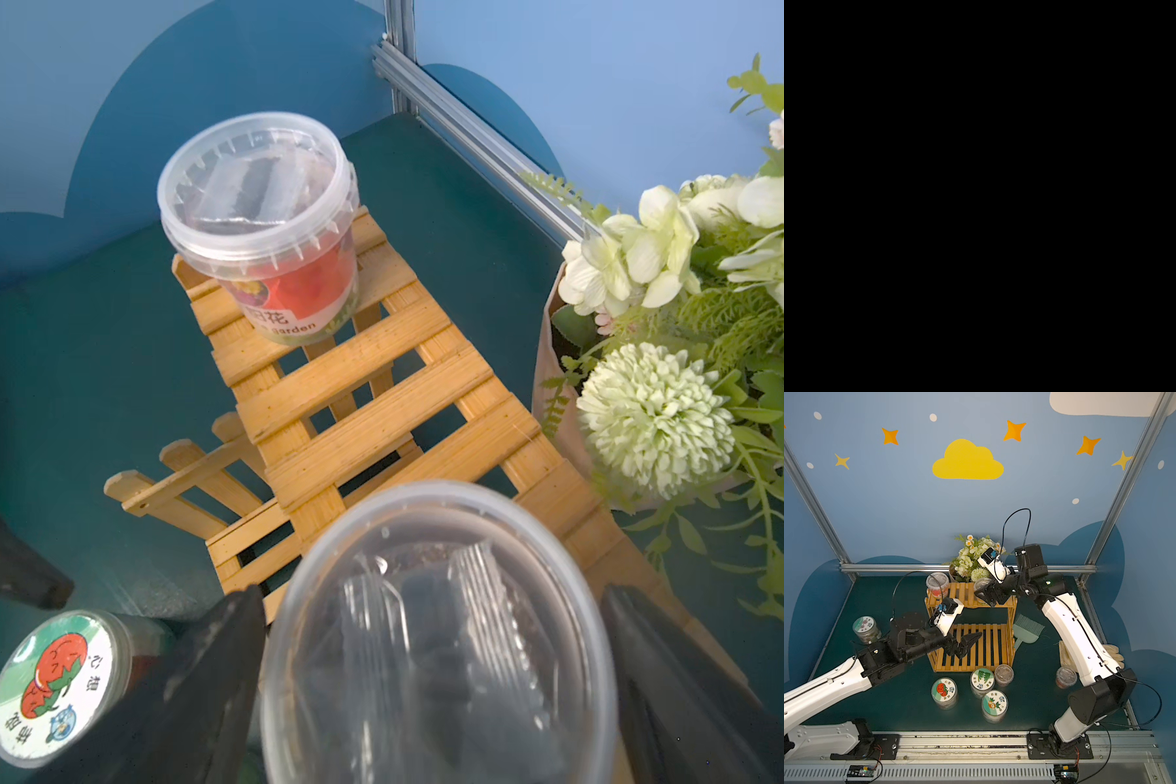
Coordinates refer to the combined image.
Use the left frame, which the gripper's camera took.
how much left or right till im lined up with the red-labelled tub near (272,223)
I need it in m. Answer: left by 0.053 metres
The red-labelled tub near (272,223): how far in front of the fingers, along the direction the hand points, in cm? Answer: 9.0 centimetres
